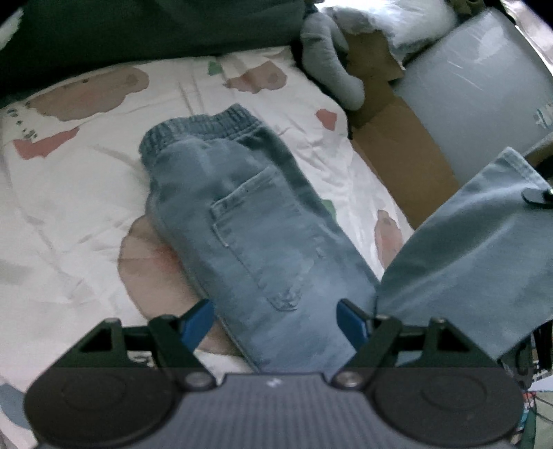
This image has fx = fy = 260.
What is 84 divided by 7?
It's 12.
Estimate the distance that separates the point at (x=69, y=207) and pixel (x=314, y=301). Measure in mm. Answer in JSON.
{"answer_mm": 308}
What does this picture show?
A dark gripper is over blue-grey fabric with a stitched pocket, lying on a pale sheet printed with brown patches.
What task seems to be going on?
The gripper seems to be handling a piece of clothing, perhaps to fold or pick it up.
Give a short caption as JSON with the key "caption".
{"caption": "A gripper above a blue-grey garment on a patterned sheet"}
